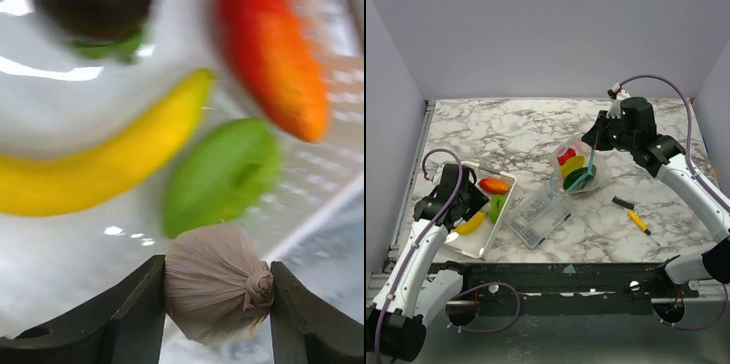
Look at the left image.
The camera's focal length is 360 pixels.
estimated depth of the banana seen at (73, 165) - 20 cm
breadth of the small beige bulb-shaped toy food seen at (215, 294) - 4 cm
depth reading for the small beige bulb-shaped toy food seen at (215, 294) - 12 cm
